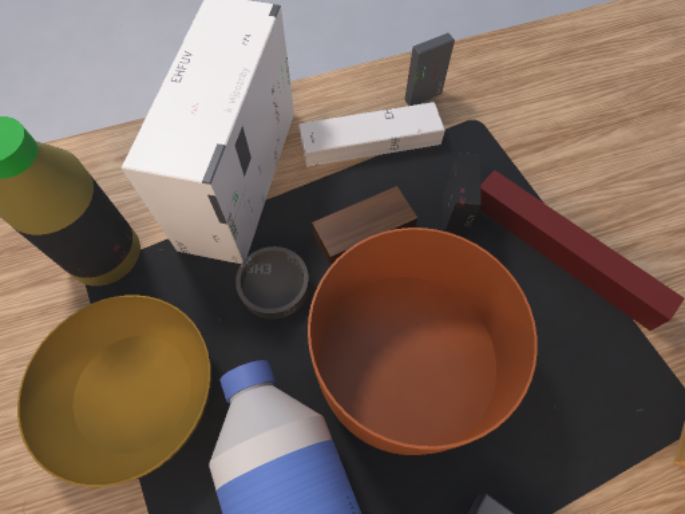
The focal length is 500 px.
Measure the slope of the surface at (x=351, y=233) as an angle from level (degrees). 0 degrees
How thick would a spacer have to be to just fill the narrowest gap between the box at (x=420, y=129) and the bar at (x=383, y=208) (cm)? 4.2 centimeters
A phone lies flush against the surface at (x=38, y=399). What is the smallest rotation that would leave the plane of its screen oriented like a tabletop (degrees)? 60 degrees
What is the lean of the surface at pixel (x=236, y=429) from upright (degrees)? 46 degrees
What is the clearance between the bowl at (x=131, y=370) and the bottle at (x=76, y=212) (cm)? 2.9 centimeters
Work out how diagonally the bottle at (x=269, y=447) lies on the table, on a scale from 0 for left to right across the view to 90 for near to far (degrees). 67 degrees
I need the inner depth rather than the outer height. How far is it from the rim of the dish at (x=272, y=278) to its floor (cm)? 1.1 centimeters
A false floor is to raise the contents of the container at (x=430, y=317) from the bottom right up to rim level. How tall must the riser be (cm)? 6.7 centimeters
